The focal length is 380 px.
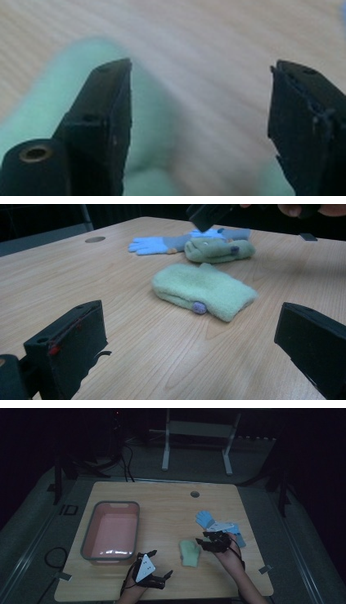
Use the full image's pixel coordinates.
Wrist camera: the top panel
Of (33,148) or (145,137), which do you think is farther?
(145,137)

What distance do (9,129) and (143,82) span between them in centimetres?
6.6

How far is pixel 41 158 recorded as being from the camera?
0.069 metres

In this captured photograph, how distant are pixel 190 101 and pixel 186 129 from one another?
0.015 meters

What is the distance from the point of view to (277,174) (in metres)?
0.173

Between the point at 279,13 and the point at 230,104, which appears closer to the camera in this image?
the point at 230,104

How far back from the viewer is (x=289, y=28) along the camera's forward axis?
0.680 feet

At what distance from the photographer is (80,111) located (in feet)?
0.249

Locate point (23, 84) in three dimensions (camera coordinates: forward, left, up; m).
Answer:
(0.187, 0.075, 0.007)

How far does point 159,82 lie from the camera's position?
7.48 inches

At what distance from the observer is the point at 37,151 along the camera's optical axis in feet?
0.235

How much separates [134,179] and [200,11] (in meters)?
0.105

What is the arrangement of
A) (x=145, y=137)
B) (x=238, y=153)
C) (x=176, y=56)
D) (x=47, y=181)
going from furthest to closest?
(x=176, y=56)
(x=238, y=153)
(x=145, y=137)
(x=47, y=181)

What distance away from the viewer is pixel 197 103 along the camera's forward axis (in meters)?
0.186

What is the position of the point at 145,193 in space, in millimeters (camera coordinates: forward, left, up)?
(148, 11, -37)

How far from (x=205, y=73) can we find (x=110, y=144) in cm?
12.3

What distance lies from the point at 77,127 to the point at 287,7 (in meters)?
0.174

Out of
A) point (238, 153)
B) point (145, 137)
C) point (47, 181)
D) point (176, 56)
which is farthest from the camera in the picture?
point (176, 56)

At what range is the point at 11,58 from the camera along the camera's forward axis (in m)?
0.193

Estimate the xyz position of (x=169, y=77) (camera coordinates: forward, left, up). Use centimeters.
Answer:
(19.2, 0.2, 1.1)

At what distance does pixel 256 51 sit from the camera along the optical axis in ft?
0.657

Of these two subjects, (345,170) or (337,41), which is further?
(337,41)

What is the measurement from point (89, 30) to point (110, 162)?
0.139m
